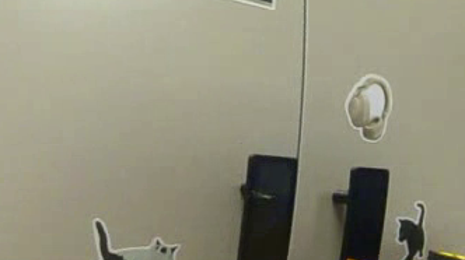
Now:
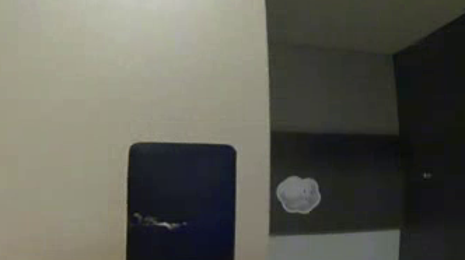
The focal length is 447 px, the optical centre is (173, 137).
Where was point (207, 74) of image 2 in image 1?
[274, 117]
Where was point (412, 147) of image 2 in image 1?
hidden
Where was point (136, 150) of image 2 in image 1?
[252, 159]
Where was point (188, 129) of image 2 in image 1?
[258, 143]
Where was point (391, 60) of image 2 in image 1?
hidden
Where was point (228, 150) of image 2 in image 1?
[294, 161]
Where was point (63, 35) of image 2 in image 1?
[191, 79]
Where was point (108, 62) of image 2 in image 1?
[217, 99]
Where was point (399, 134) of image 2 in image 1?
hidden
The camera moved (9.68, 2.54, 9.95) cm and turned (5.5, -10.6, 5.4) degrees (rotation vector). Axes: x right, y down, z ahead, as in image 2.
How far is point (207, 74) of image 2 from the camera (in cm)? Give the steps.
Same point in image 1: (274, 117)
Lens distortion: too large to triangulate
Depth by eye ~ 15.9 cm
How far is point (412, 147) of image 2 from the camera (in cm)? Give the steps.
Same point in image 1: hidden, so can't triangulate
Depth by eye ~ 44.6 cm
